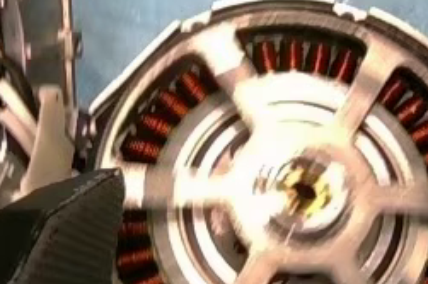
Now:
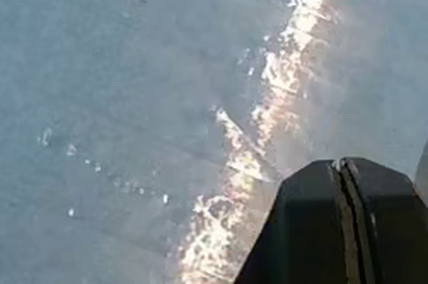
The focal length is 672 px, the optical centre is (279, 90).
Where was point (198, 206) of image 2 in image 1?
out of view
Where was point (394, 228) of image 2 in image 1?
on the gripper
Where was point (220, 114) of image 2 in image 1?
out of view
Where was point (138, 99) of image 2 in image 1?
out of view
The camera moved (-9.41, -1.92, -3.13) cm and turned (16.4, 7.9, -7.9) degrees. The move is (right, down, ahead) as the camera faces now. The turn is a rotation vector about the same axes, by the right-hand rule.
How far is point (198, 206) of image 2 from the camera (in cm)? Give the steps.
Match in image 1: out of view, so can't triangulate
Depth by eye: about 20.2 cm
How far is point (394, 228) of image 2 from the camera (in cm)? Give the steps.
Match in image 1: it moves with the camera, so can't triangulate
Depth by eye: about 7.4 cm
